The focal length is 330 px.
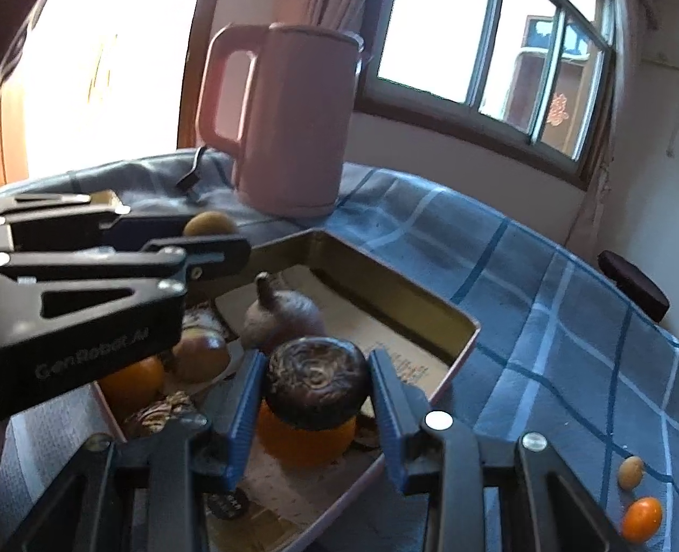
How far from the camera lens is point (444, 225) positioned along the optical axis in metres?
0.389

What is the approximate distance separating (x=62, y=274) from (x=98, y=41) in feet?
4.440

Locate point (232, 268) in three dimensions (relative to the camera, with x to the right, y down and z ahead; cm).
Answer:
(-4.6, -0.3, 13.8)

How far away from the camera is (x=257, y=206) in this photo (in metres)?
0.374

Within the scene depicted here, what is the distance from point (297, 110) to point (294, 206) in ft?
0.366

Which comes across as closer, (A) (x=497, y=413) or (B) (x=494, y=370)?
(A) (x=497, y=413)

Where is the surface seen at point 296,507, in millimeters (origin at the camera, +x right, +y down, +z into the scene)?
(-17, 106, 123)

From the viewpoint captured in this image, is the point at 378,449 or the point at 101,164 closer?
the point at 378,449

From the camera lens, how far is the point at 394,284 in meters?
0.238

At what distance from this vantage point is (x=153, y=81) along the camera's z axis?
2.791 ft

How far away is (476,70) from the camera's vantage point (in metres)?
1.187

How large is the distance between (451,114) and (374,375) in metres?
1.440

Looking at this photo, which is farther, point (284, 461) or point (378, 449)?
point (378, 449)

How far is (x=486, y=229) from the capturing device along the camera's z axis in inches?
14.96

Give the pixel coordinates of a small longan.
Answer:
(630, 471)

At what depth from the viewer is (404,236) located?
385 mm

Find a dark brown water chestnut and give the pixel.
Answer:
(317, 382)

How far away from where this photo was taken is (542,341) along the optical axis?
0.268 metres

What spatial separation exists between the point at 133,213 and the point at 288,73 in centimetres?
26.4

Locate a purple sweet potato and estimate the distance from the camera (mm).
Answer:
(282, 318), 168 mm
